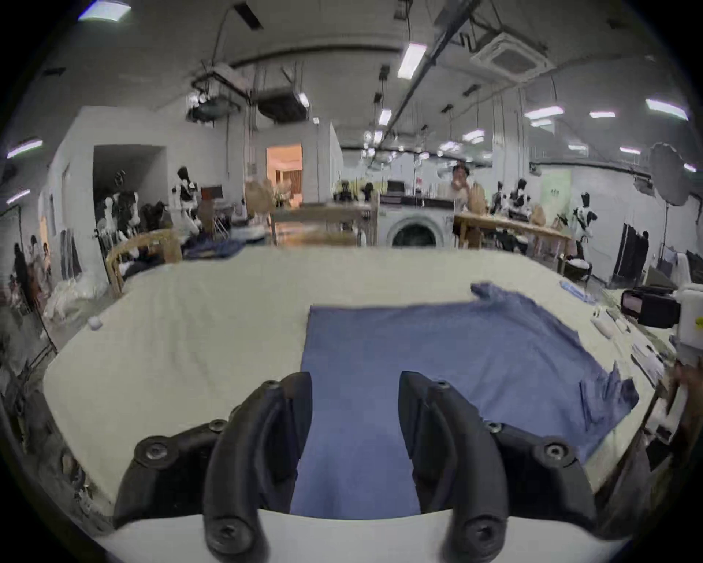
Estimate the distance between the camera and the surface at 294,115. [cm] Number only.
437

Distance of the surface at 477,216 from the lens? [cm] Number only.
150

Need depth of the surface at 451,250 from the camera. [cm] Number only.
103

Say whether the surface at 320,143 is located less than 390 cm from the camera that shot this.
No

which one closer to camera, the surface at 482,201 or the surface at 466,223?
surface at 466,223

